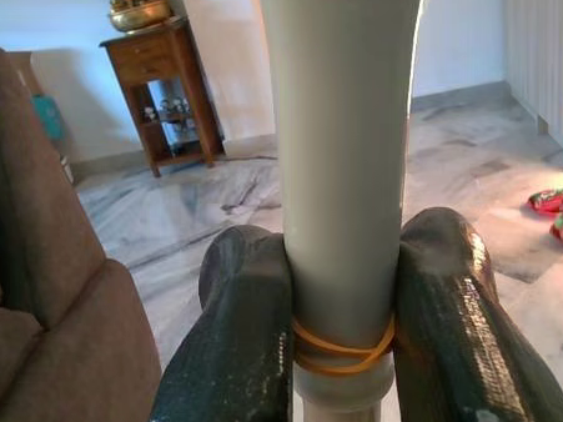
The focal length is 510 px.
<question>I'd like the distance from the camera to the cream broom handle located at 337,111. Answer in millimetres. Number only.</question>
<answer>69</answer>
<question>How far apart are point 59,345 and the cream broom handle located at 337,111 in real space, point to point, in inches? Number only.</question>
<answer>32.4</answer>
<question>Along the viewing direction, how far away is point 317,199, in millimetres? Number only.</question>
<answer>76</answer>
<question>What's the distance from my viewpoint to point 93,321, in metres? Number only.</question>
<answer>0.841</answer>
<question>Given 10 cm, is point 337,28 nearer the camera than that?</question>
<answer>Yes</answer>
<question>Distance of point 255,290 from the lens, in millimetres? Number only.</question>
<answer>75</answer>
